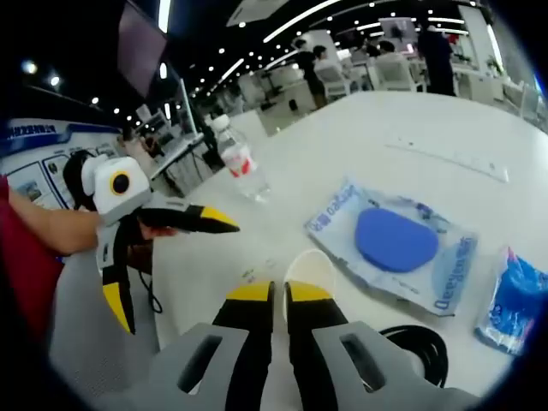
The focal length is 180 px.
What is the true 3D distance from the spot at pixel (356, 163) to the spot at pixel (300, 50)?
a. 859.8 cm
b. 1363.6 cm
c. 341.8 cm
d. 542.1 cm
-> c. 341.8 cm
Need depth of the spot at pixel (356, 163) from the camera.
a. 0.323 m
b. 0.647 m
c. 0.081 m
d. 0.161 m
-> a. 0.323 m
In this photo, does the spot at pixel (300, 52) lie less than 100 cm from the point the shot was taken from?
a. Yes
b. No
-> b. No
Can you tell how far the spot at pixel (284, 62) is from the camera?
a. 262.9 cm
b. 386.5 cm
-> b. 386.5 cm
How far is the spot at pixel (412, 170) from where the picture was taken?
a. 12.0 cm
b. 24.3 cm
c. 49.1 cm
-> b. 24.3 cm
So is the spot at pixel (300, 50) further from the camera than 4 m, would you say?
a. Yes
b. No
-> b. No
